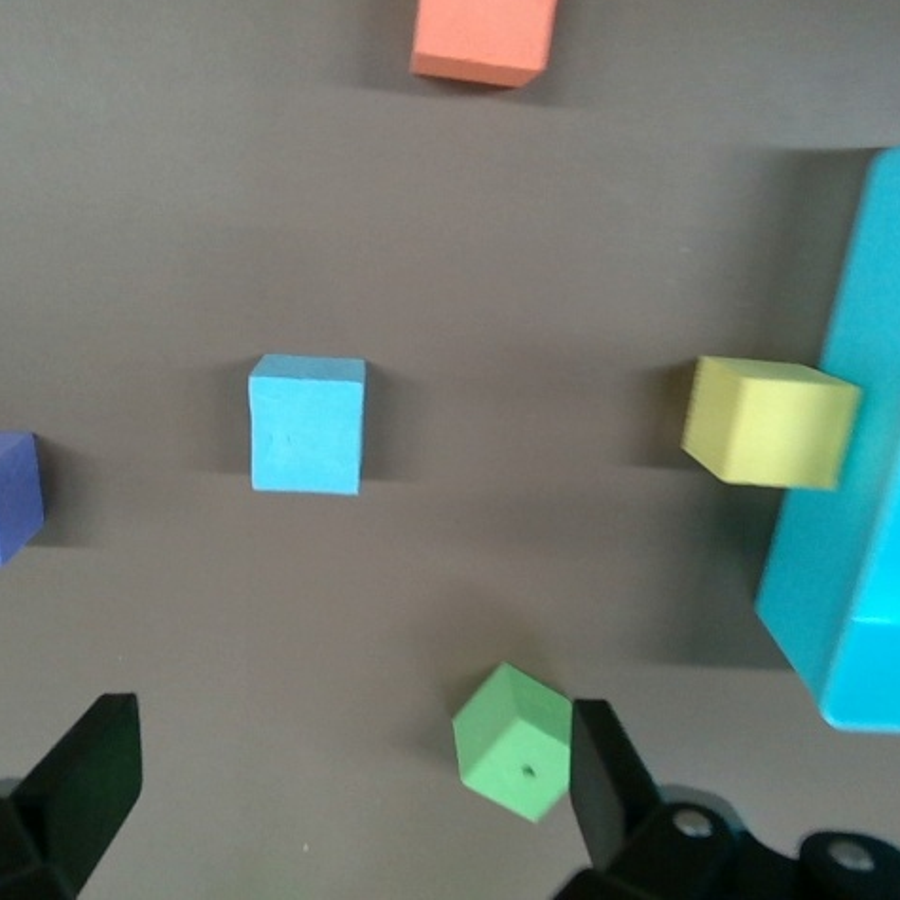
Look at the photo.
Query: Compute the distance along the gripper's forward axis from the finger tips to the top block at (474,36).
Result: 19.5 cm
Query: Quick one: lateral offset from the jaws to the top block at (474,36)?
Result: right by 4.2 cm
